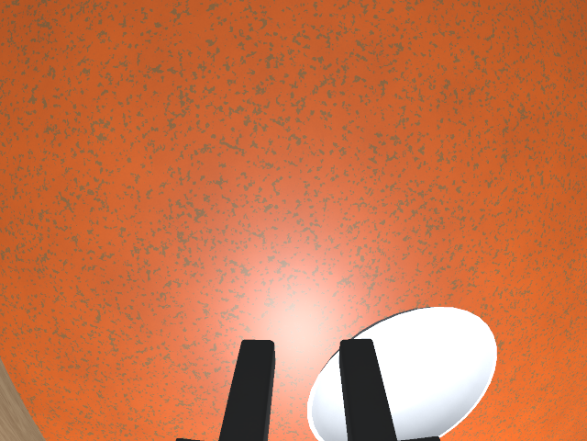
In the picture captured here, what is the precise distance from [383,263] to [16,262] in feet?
0.787

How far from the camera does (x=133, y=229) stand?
200 millimetres

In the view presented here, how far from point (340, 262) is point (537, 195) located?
0.153m

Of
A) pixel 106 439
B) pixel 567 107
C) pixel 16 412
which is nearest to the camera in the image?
pixel 567 107

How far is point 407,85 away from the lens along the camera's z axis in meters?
0.195

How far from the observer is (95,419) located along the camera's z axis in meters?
0.239

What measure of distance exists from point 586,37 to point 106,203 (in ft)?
1.162

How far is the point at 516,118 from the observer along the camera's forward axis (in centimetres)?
20.8

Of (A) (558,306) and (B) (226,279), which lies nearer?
(B) (226,279)

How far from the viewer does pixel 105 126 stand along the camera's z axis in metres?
0.182

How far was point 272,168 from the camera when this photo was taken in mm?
200

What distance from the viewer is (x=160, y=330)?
0.221 meters

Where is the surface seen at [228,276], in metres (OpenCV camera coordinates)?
(-0.038, 0.033, 0.216)

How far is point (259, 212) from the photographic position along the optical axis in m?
0.207

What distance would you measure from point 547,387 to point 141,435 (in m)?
0.391

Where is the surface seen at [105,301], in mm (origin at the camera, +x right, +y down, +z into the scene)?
(-120, 51, 211)

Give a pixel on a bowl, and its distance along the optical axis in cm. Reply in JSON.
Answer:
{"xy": [415, 373], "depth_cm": 25.3}
